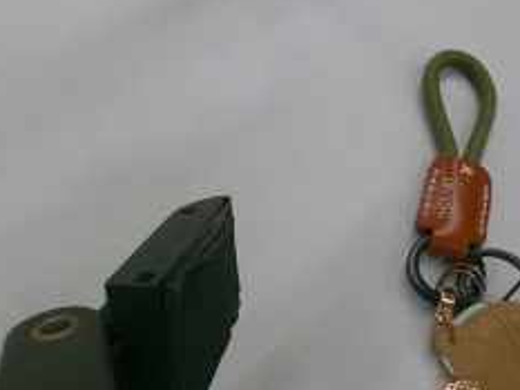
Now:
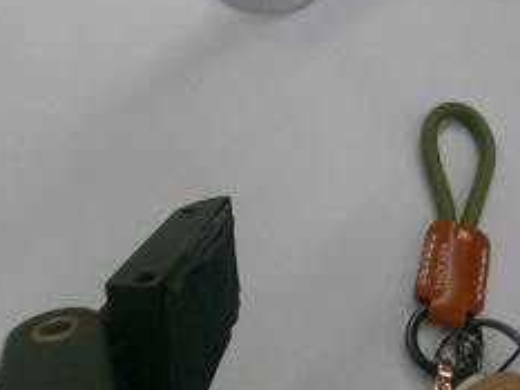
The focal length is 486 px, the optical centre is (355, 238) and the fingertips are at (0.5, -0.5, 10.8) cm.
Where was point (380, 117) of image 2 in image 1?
[381, 60]
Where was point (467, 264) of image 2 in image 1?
[470, 197]
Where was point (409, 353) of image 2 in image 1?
[410, 282]
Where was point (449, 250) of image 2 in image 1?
[452, 183]
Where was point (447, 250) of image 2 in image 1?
[449, 183]
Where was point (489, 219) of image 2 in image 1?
[490, 162]
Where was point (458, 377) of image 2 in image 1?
[460, 306]
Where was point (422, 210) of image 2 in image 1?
[424, 150]
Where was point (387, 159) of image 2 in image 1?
[388, 99]
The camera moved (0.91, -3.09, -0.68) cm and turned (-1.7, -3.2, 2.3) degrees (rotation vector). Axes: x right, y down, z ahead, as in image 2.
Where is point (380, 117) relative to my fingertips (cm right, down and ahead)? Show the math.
Match in image 1: (381, 60)
Lens distortion: small
Without the rotation = (381, 60) rotated by (1.7, 3.2, -2.3) degrees = (401, 41)
Shift in y = 41 − 117 = -76 px
Pixels from centre = 41 − 238 = -197 px
Depth = (focal length × move down − pixels from centre × move ahead) / shift = (486 × (-3.09) − (-197) × (-0.68)) / (-76) = (-1501.74 − 133.96) / (-76) = -1635.7 / (-76) = 21.5 cm
Right of the camera = (x − centre x) × depth / focal length = (380 − 355) × 21.5 / 486 = 1.1 cm
Down from the camera = (y − centre y) × depth / focal length = (117 − 238) × 21.5 / 486 = -5.4 cm
Offset = (right, down, depth) − fingertips = (1.1, -5.4, 21.5) − (0.5, -0.5, 10.8) = (0.6, -4.9, 10.7) cm
Between the fingers? no
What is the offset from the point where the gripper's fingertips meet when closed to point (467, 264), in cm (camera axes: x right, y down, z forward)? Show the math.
Match in image 1: (470, 197)
Lens distortion: small
Without the rotation = (470, 197) rotated by (1.7, 3.2, -2.3) degrees = (497, 176)
Shift in y = 176 − 264 = -88 px
Pixels from centre = 176 − 238 = -62 px
Depth = (focal length × move down − pixels from centre × move ahead) / shift = (486 × (-3.09) − (-62) × (-0.68)) / (-88) = (-1501.74 − 42.16) / (-88) = -1543.9 / (-88) = 17.5 cm
Right of the camera = (x − centre x) × depth / focal length = (467 − 355) × 17.5 / 486 = 4.0 cm
Down from the camera = (y − centre y) × depth / focal length = (264 − 238) × 17.5 / 486 = 0.9 cm
Offset = (right, down, depth) − fingertips = (4.0, 0.9, 17.5) − (0.5, -0.5, 10.8) = (3.5, 1.4, 6.7) cm
Between the fingers? no
